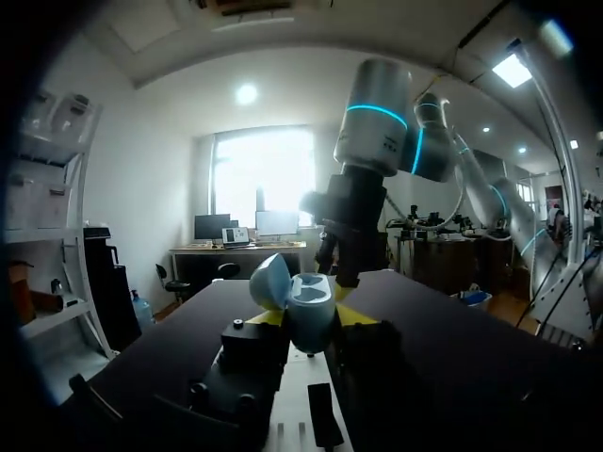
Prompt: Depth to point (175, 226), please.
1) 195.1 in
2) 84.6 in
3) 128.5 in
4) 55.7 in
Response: 2

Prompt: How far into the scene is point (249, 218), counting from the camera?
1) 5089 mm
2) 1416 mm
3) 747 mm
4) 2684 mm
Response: 4

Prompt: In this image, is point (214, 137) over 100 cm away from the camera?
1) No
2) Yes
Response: 2

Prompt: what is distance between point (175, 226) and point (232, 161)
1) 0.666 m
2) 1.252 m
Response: 2

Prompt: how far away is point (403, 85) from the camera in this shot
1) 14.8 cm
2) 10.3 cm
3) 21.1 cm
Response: 3

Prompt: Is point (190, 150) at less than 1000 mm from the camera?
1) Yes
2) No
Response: 2

